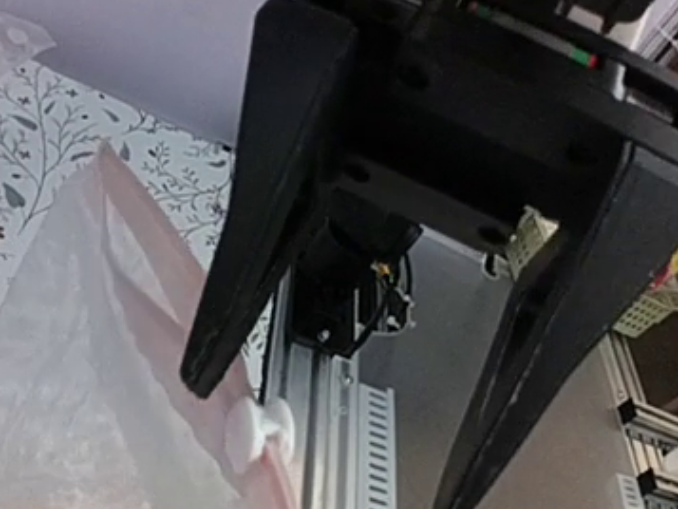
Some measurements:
Estimate the distance between the camera and point (382, 437). (in m) Leave out the unit. Answer: 0.564
I need to know which of point (576, 175) and point (365, 188) is farther from the camera. Answer: point (365, 188)
Can you tell how far point (659, 430) is from the camera? (in m) Leave out the unit. Answer: 0.800
Checking: how far is point (301, 454) from my camera right now? (in m) Leave out the unit. Answer: 0.506
depth of point (209, 164)
(in m) Leave out the unit. Answer: 0.701
Could you tell me how far apart point (209, 164) and point (382, 437) really are? (in m) Leave out the unit. Answer: 0.349
i need the depth for point (445, 445)
(in m) Leave out the unit. Answer: 0.596
how far away is point (445, 445) from point (365, 188)
(in m) Leave out the unit. Answer: 0.470
